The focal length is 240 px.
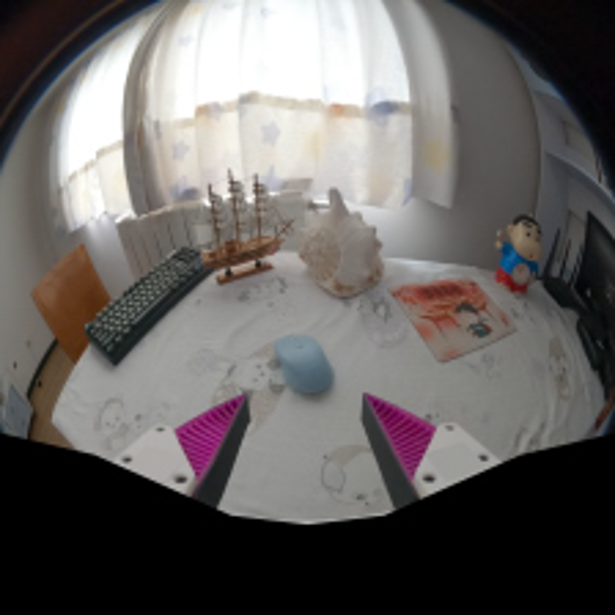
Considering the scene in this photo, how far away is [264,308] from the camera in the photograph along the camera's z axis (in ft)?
1.415

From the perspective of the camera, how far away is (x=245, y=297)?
45.6 cm

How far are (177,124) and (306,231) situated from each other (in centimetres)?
67.2

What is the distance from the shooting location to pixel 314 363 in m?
0.299

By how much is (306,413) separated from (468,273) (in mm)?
553

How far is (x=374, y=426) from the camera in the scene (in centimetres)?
11.5

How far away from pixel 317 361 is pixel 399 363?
0.130 m

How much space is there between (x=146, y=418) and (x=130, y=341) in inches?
5.99

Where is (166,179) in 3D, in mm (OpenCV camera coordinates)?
(-481, -430, 622)

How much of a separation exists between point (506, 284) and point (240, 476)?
71.6cm

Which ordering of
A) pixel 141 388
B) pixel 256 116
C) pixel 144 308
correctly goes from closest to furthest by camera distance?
pixel 141 388, pixel 144 308, pixel 256 116

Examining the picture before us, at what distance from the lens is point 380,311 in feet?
1.395

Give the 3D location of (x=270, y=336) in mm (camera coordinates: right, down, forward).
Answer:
(-60, 48, 379)

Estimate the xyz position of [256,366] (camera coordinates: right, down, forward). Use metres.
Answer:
(-0.073, 0.086, 0.333)

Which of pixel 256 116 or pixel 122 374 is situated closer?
pixel 122 374

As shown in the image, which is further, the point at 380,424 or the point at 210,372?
the point at 210,372

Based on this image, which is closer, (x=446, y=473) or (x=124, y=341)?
(x=446, y=473)

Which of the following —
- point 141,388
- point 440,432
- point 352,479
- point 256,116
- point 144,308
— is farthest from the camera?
point 256,116

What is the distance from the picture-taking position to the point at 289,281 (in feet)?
1.642

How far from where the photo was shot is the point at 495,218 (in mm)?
632

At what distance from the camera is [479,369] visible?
0.311m

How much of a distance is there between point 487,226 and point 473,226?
6.6 centimetres

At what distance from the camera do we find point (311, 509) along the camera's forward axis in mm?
181
